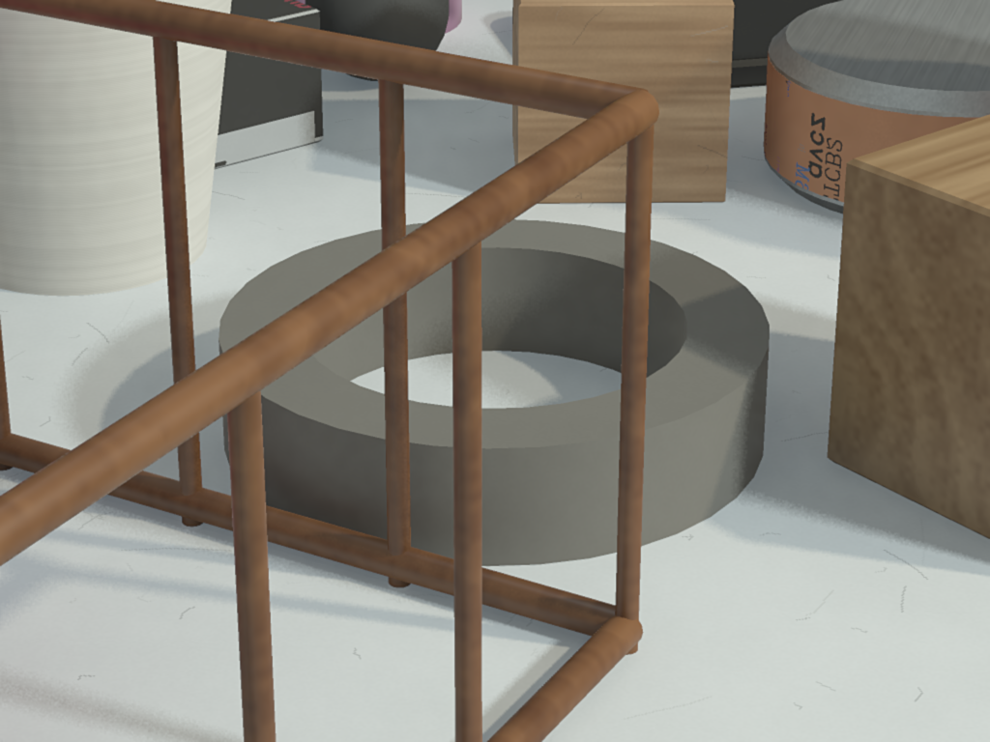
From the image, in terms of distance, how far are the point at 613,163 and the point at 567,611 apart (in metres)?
0.203

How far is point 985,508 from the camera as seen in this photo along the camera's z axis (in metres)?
0.458

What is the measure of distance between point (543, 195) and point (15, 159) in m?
0.219

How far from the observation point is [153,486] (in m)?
0.465

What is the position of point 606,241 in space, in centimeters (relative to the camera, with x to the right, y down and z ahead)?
(2.4, -2.8, 52.7)

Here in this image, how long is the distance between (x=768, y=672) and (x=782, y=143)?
8.70 inches

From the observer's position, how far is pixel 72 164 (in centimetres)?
54.2

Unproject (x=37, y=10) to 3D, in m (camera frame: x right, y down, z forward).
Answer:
(-0.080, -0.063, 0.434)

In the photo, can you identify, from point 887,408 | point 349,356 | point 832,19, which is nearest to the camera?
point 887,408

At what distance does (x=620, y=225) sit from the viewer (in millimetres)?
598

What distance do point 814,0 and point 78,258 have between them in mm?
273

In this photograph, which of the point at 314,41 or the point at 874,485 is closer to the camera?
the point at 314,41

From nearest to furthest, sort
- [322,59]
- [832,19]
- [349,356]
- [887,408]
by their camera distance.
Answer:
[322,59] < [887,408] < [349,356] < [832,19]

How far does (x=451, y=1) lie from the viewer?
28.78 inches

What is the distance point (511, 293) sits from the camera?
528mm

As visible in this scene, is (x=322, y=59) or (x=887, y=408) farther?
(x=887, y=408)

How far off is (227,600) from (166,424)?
0.530 feet

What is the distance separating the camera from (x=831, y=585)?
0.445 m

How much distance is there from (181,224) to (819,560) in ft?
0.427

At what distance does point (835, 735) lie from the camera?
15.84 inches

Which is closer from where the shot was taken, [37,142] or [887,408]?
[887,408]

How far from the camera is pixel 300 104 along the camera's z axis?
641mm

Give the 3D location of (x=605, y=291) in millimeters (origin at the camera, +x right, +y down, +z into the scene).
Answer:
(23, -17, 519)
